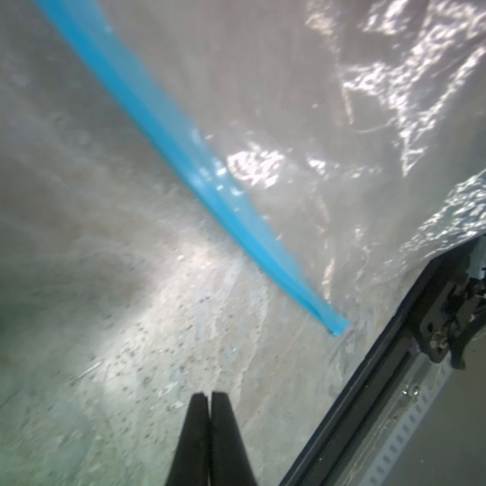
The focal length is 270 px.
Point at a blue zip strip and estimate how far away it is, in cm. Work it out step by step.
Location: (203, 168)
Edges: (177, 174), (209, 148)
Span in the image = √((209 - 177)² + (174 - 148)²) = 41 px
True span ≈ 1.8 cm
Depth = focal length × true span / span in the image = 270 × 1.8 / 41 = 11.9 cm
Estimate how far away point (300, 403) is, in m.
0.190
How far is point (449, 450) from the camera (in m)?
0.309
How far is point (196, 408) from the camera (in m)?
0.081
